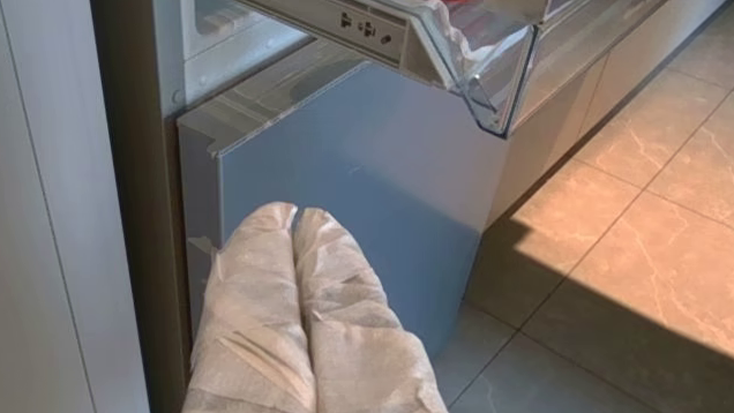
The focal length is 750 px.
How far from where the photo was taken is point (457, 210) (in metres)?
1.127

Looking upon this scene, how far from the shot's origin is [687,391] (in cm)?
150.3

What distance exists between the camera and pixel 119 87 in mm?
576

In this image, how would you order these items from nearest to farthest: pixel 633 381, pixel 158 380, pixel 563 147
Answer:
pixel 158 380, pixel 633 381, pixel 563 147

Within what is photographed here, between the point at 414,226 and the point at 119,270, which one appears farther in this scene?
the point at 414,226

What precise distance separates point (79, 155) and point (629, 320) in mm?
1320

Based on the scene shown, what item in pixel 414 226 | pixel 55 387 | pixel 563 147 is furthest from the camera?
pixel 563 147

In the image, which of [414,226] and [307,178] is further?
[414,226]

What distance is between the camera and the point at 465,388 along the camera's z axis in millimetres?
1425

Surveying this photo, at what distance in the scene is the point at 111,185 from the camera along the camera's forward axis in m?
0.592

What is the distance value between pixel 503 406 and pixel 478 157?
0.542 meters

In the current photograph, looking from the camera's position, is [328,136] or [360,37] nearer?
[360,37]

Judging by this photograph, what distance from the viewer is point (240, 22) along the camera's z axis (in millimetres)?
621

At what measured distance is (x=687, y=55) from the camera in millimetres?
2427

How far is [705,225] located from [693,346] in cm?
38.8

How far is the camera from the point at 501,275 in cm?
166.0

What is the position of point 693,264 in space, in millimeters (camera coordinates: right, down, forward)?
(672, 129, 1770)

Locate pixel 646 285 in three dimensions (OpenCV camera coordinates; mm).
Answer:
(560, 167, 1700)

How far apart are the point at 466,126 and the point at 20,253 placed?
1.977ft

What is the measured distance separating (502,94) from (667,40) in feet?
5.944

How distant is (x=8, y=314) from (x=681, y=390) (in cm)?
129.5

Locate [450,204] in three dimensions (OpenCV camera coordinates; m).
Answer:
(0.104, -0.002, 1.079)

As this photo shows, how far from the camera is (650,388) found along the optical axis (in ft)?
4.904
